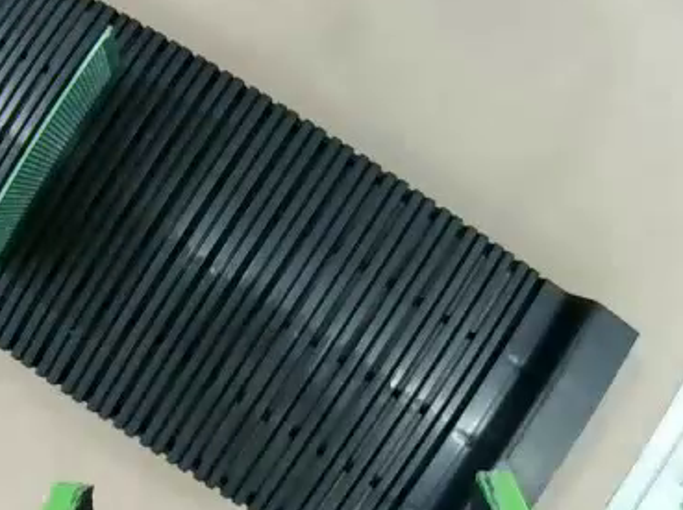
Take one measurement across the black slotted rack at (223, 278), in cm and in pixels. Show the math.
Real size: about 17.2 cm
Opposite edges: (78, 398), (270, 100)
Size in pixels = sqrt((270 - 78)^2 + (398 - 100)^2) = 354 px
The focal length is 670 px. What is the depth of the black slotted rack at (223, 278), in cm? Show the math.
Depth = focal length * real size / size in pixels = 670 * 17.2 / 354 = 32.6 cm
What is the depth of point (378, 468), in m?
0.32
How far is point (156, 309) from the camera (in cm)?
31.5
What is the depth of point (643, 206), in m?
0.34
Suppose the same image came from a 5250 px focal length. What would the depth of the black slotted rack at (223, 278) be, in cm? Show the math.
Depth = focal length * real size / size in pixels = 5250 * 17.2 / 354 = 255.1 cm
